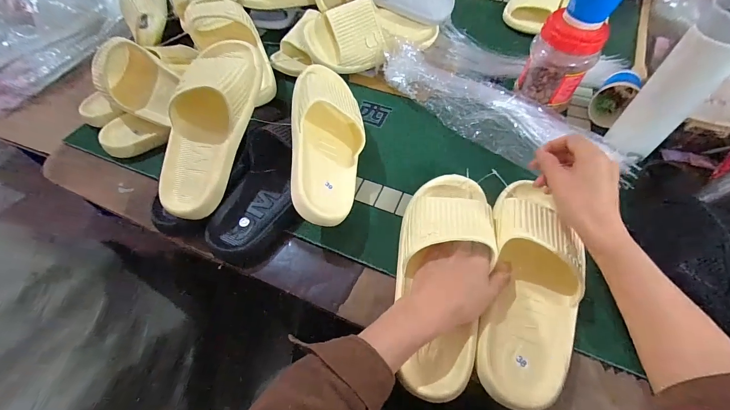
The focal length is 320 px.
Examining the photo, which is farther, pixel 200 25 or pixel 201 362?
pixel 201 362

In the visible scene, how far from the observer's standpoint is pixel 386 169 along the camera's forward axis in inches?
19.27

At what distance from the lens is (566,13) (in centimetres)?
45.6

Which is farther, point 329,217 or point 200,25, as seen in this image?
point 200,25

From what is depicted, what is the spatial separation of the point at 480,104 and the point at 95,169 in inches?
24.66

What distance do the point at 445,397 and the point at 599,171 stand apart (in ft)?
0.899

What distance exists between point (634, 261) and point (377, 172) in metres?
0.314

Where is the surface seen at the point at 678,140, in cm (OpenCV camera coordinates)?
(48.4, -10.0, 49.7)

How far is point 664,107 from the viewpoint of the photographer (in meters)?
0.419

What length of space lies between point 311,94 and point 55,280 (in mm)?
409

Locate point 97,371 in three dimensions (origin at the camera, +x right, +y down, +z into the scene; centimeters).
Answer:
(-34.4, 21.4, 41.4)

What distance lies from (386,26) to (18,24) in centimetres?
73.1

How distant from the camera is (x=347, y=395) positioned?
0.889 ft

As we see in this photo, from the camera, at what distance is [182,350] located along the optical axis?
1.723 ft

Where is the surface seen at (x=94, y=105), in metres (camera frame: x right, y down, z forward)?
(-0.443, -0.163, 0.527)

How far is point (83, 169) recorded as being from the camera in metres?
0.497

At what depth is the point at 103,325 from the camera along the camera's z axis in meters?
0.442

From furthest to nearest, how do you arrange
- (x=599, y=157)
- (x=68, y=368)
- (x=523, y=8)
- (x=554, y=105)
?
(x=523, y=8), (x=554, y=105), (x=68, y=368), (x=599, y=157)

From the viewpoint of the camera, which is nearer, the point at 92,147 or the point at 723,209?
the point at 723,209

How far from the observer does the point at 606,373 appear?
0.336 meters

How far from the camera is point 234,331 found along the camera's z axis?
1.956 ft

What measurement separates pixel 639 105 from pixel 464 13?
1.561 feet

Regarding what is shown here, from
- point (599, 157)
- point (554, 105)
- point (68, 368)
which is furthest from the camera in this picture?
point (554, 105)
